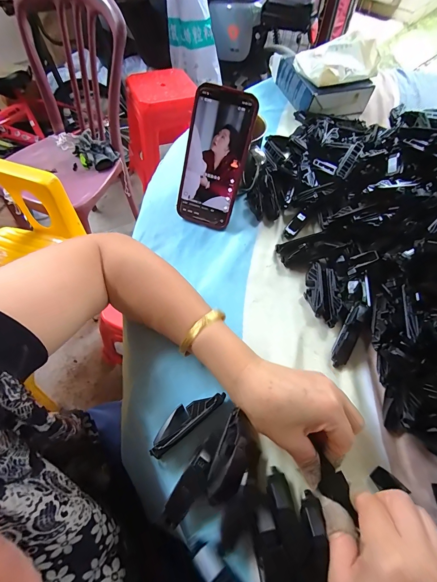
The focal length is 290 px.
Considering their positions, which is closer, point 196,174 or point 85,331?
point 196,174

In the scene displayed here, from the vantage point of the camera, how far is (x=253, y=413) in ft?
0.777

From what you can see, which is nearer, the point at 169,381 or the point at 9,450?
the point at 9,450

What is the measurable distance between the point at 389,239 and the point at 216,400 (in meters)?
0.282

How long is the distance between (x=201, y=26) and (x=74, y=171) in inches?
51.03

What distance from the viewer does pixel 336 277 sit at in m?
0.369

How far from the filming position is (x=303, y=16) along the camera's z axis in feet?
5.613

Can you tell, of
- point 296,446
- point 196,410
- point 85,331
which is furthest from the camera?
point 85,331

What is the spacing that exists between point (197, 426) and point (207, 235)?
0.798 feet

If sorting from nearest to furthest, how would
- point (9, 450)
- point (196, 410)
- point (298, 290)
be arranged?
1. point (9, 450)
2. point (196, 410)
3. point (298, 290)

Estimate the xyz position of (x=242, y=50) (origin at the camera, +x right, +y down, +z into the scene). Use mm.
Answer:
(156, -1559, 1879)

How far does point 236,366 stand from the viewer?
0.253 metres

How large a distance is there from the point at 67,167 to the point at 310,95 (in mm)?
948

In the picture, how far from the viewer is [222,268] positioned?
1.230 ft

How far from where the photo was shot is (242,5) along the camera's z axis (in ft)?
5.653

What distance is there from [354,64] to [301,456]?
2.195 feet

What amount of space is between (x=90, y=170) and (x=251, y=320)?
105.9 cm

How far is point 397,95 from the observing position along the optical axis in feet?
2.141

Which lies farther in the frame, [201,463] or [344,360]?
[344,360]

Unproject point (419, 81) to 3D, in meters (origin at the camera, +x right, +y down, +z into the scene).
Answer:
(0.479, -0.500, 0.693)

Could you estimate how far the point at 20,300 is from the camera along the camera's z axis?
0.710 ft

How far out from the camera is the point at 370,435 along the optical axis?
27.9 centimetres

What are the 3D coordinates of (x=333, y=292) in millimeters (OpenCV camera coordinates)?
(138, 2, 350)
